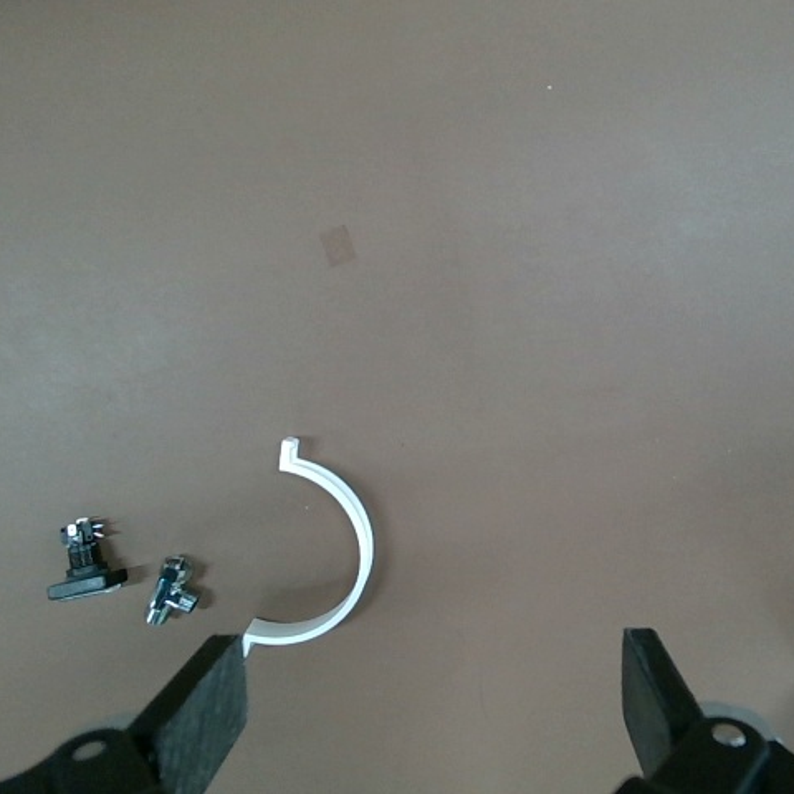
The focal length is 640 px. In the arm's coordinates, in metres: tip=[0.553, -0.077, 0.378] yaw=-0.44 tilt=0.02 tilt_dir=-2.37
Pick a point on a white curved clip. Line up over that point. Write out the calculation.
White curved clip: pixel (366, 545)
Where the gripper would land: (468, 427)
Gap right in the picture ≈ -0.089 m
Gap up in the picture ≈ -0.097 m
Picture right, in the arm's axes = (cos(yaw), sin(yaw)) = (cos(-0.44), sin(-0.44)) = (0.905, -0.426)
Picture up, in the arm's axes = (-sin(yaw), cos(yaw)) = (0.426, 0.905)
Move = gap right · picture right + gap up · picture up = -0.089 · (0.905, -0.426) + (-0.097) · (0.426, 0.905) = (-0.122, -0.050) m
Target = tip + move = (0.553, -0.077) + (-0.122, -0.050) = (0.431, -0.127) m
Length of the move = √((-0.122)² + (-0.050)²) = 0.132 m
Lined up to begin with (within 0.02 m)? 0.132 ≥ 0.02, so no
